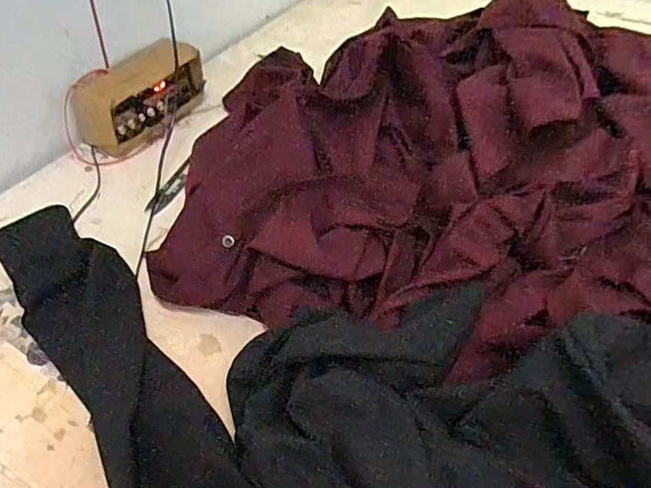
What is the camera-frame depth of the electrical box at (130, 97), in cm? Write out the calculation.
Opposite edges: (77, 133), (202, 64)
True span across the view ≈ 19.4 cm
Span in pixels = √((202 - 77)² + (133 - 64)²) = 143 px
Focal length ≈ 530 px
Depth = focal length · true span / span in pixels = 530 · 19.4 / 143 = 71.9 cm
